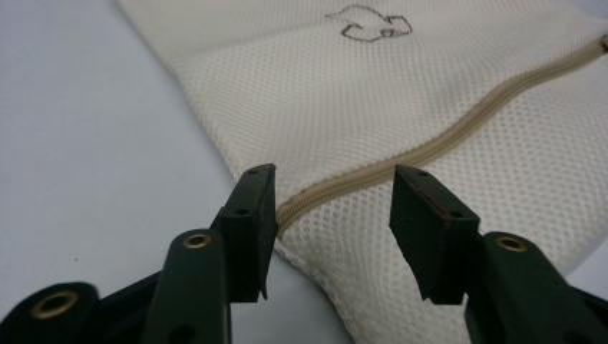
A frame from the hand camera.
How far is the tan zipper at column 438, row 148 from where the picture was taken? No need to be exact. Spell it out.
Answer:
seventeen centimetres
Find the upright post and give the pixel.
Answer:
upright post not found
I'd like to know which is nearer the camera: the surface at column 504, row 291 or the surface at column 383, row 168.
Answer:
the surface at column 504, row 291
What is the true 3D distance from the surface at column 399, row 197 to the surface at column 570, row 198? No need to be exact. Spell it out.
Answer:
ten centimetres
